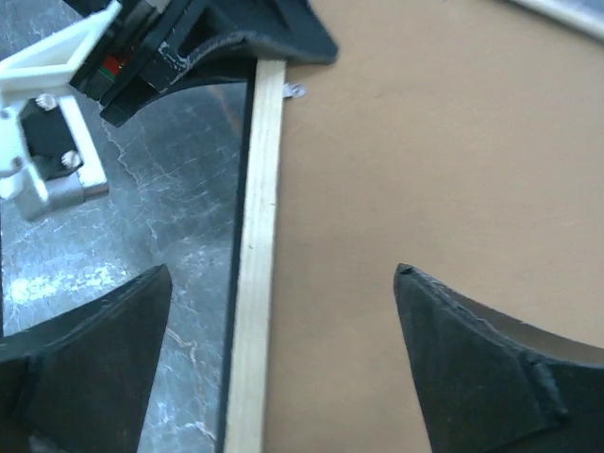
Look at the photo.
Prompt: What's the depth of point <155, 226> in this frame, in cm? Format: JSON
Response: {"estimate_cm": 27.4}

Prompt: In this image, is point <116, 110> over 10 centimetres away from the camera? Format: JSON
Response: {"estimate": true}

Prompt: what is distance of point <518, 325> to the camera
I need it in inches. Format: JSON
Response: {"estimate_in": 3.6}

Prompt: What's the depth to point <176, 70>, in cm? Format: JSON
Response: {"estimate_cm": 15.4}

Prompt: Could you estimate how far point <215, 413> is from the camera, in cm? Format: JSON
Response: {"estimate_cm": 24.7}

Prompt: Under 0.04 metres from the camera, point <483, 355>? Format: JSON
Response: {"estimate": false}

